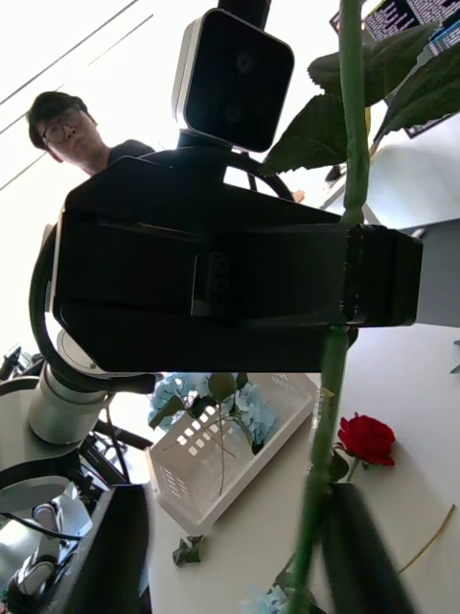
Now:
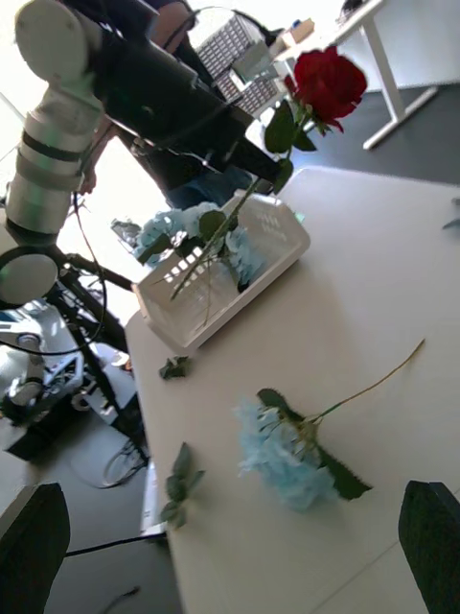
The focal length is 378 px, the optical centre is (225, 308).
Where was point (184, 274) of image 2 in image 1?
[197, 436]
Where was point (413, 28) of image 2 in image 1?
[389, 187]
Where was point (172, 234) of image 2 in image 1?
[184, 395]
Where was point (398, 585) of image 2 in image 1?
out of view
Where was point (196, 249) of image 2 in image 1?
[208, 408]
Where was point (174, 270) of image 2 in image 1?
[187, 431]
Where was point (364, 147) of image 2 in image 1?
hidden
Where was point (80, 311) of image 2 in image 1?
[93, 480]
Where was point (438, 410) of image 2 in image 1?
out of view
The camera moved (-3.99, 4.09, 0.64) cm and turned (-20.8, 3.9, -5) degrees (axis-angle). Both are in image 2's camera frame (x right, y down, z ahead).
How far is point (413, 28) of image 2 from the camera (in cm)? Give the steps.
Match in image 1: (389, 187)
Lens distortion: small
Without the rotation = (389, 187) rotated by (20.8, -3.9, 5) degrees = (407, 32)
Shift in x = 407 - 413 = -6 px, too small to triangulate
Estimated depth: about 231.1 cm
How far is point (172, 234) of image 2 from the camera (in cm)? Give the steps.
Match in image 1: (184, 395)
Lens distortion: small
Without the rotation = (184, 395) rotated by (20.8, -3.9, 5) degrees = (157, 251)
Shift in y = 251 - 234 = 17 px
Pixels from centre = 251 - 308 = -57 px
Depth = (focal length * move down - pixels from centre * move ahead) / shift = (378 * 4.09 - (-57) * 0.64) / 17 = (1546.02 - (-36.48)) / 17 = 1582.5 / 17 = 93.1 cm
